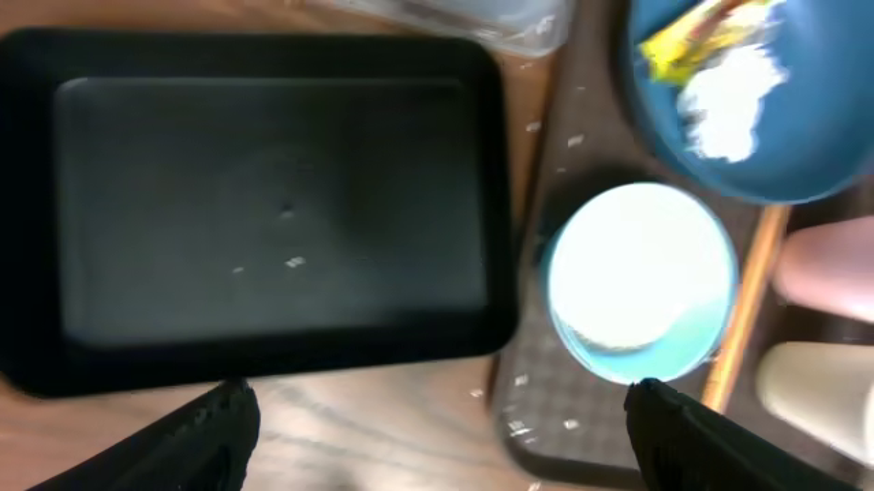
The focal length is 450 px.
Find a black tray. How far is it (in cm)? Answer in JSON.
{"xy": [256, 197], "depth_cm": 27.3}
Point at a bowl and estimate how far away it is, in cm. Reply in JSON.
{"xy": [811, 157], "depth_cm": 30.8}
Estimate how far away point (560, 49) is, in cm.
31.0
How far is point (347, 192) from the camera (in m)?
0.282
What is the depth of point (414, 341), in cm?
28.7
